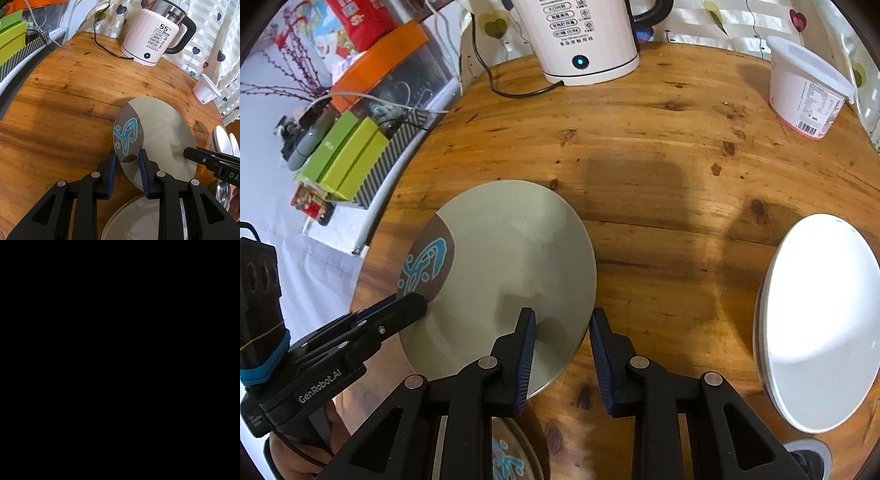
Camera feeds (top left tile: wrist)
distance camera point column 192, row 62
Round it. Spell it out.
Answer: Forty-seven centimetres
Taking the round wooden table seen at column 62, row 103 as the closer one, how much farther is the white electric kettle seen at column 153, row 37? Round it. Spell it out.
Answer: Eight centimetres
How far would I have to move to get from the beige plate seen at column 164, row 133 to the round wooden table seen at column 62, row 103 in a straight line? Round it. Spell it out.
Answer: Seventeen centimetres
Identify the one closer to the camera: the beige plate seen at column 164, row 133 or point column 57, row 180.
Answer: Point column 57, row 180
